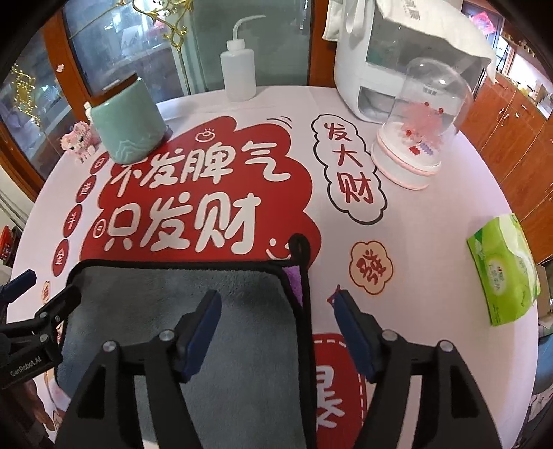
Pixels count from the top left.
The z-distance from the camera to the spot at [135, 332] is 0.155 m.
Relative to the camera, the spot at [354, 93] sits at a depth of 0.272 m.
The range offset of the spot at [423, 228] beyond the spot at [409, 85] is 0.057 m.
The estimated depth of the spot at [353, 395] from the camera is 0.140 m.
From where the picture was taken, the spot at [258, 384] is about 0.143 m away.
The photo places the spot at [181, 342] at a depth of 0.070 m.
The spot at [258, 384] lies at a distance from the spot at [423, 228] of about 0.247 m.
